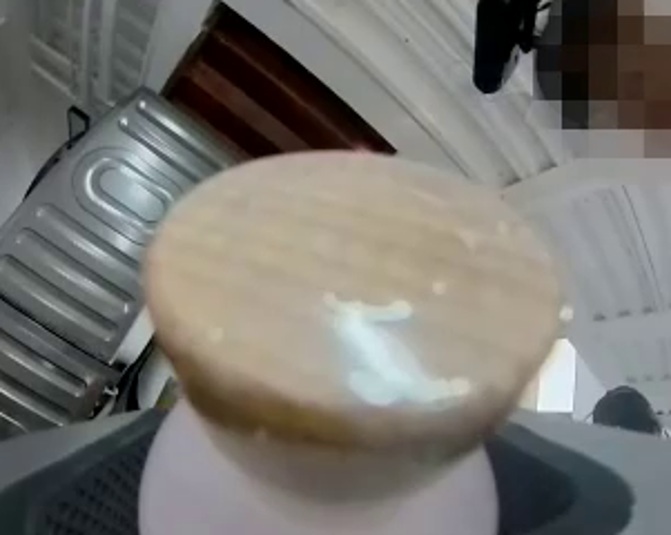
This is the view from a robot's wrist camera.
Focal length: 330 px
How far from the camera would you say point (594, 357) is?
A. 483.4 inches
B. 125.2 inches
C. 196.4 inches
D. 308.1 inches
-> B.
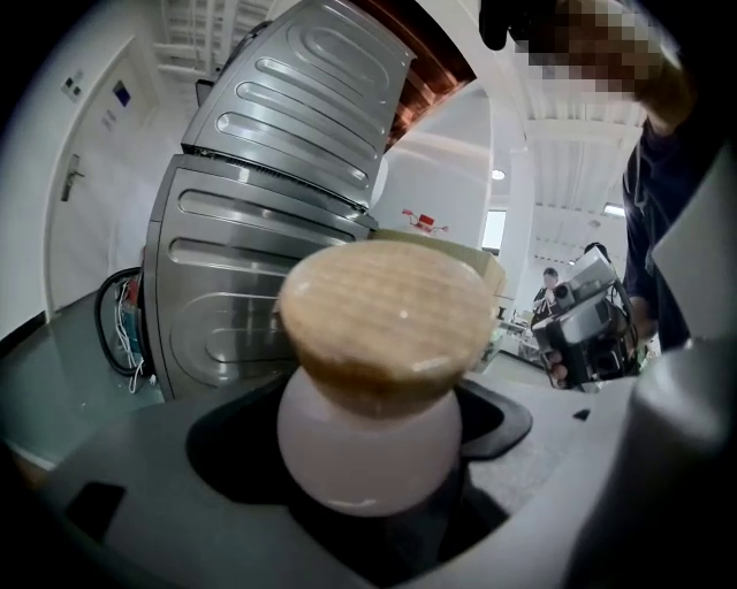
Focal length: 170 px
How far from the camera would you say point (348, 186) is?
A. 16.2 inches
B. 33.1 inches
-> A.
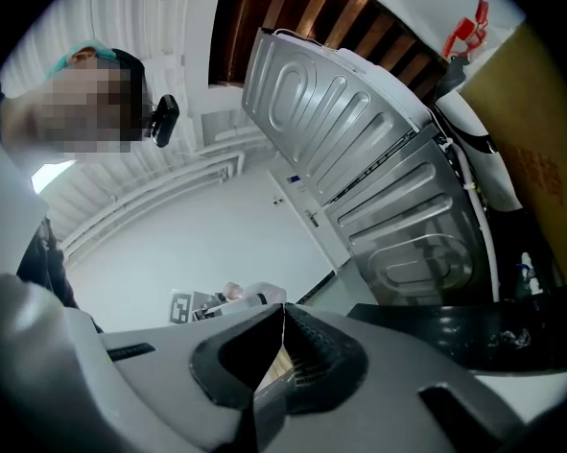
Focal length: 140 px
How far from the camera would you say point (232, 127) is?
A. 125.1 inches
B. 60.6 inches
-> B.
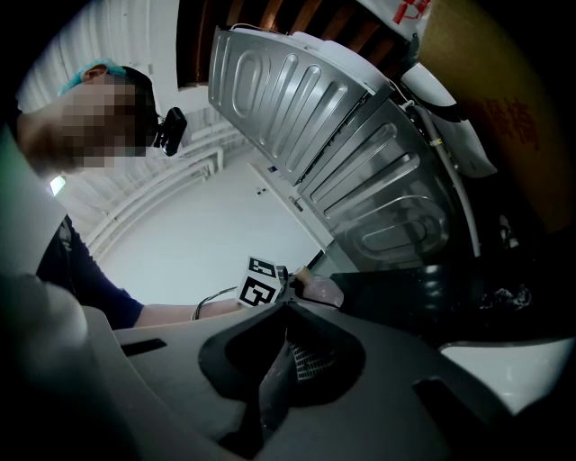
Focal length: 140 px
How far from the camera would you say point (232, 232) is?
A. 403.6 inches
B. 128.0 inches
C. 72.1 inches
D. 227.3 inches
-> C.
